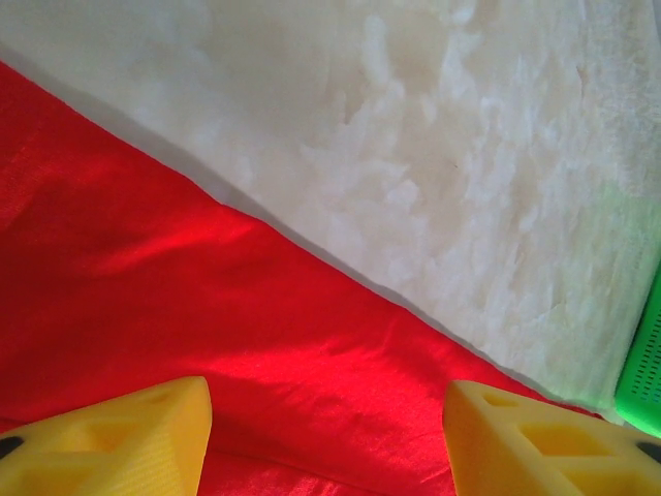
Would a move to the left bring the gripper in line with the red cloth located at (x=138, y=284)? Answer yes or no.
yes
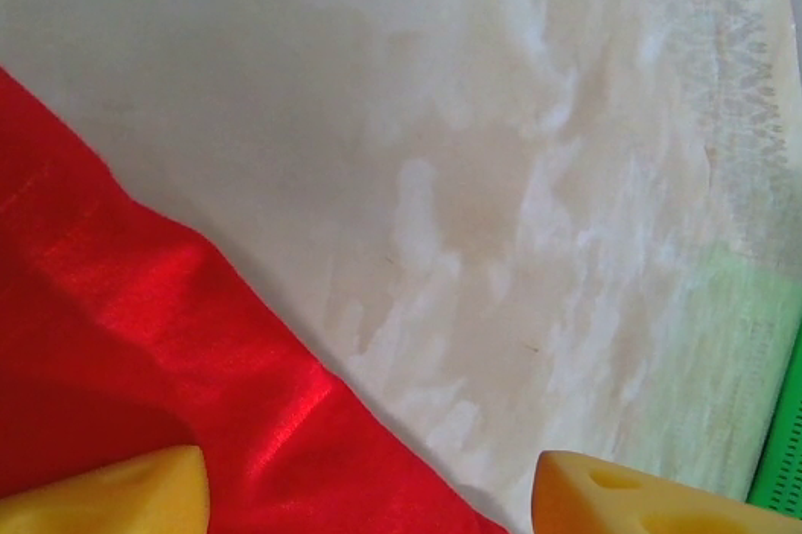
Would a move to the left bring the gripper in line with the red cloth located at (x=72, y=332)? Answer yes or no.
yes
